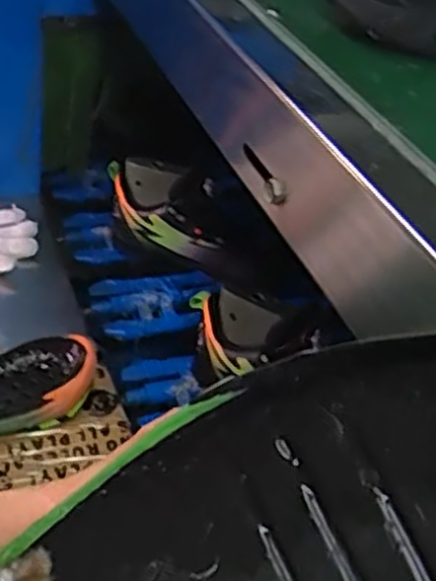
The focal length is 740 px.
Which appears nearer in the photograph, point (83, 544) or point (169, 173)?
point (83, 544)

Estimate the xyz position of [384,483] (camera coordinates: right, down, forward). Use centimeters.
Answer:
(4.4, 5.1, 20.1)

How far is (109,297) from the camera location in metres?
0.872

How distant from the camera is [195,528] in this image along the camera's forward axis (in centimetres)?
21.9

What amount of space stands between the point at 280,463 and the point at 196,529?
0.031 meters

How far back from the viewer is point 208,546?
0.215 metres

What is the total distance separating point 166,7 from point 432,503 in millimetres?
471

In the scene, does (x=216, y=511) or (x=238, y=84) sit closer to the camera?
(x=216, y=511)

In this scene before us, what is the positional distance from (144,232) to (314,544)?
731 millimetres

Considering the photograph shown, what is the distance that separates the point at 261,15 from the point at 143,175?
0.384m

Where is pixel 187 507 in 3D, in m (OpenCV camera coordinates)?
(-0.009, 0.064, 0.222)

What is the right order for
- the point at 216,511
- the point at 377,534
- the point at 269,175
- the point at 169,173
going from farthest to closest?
the point at 169,173
the point at 269,175
the point at 216,511
the point at 377,534

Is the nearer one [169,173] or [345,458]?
[345,458]

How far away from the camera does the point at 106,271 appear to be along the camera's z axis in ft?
3.076

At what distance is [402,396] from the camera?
203mm

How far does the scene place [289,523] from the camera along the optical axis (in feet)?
0.689

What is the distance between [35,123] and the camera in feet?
2.958

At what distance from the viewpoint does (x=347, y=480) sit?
207 mm

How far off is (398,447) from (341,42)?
15.53 inches

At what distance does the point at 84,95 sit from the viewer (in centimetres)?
87.6

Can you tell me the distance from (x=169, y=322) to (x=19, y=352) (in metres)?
0.205

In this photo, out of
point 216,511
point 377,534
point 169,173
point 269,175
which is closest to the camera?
point 377,534

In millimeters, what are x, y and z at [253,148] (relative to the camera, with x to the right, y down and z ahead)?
(22, -94, 481)
